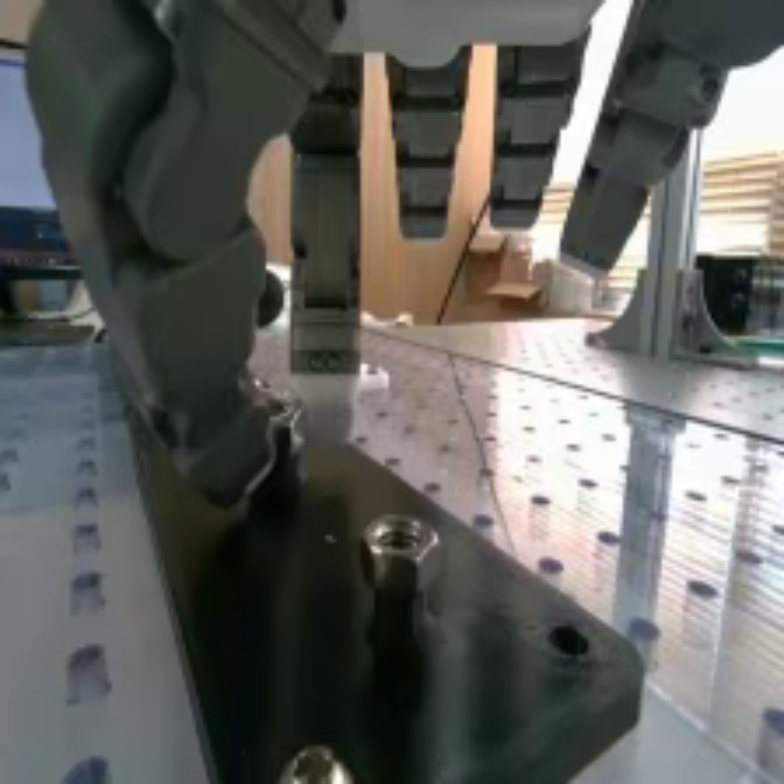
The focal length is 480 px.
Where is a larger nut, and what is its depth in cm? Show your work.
Location: (400, 558)
Endpoints: (362, 554), (439, 554)
Apparent span = 439 - 362 = 77 px
Actual span ~ 1.3 cm
Depth = focal length * actual span / apparent span = 480 * 1.3 / 77 = 8.1 cm
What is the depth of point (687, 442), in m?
0.21
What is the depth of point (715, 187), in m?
2.33
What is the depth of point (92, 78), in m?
0.06
